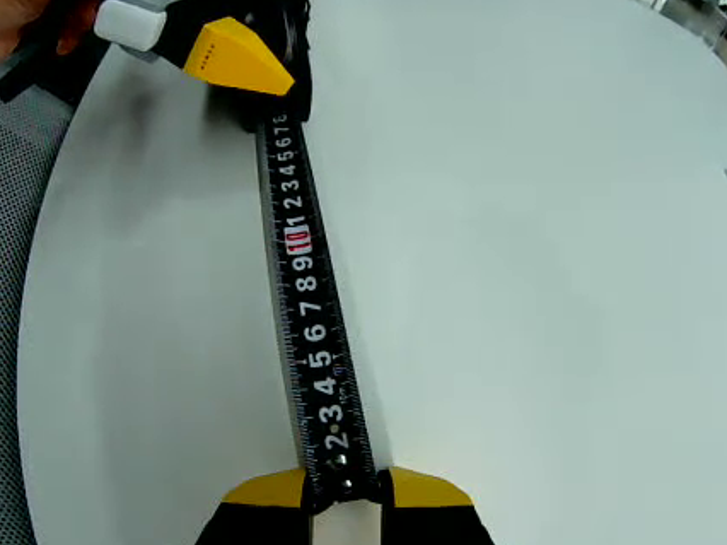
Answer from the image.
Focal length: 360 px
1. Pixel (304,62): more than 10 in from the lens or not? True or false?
False.
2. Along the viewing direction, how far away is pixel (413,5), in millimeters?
Around 238 mm.
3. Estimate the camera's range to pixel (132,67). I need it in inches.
Approximately 8.8 in.
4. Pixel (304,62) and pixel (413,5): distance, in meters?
It comes to 0.146 m.
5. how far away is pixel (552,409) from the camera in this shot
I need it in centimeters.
About 12.9 cm.
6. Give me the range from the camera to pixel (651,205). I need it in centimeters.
The camera is 16.9 cm from pixel (651,205).
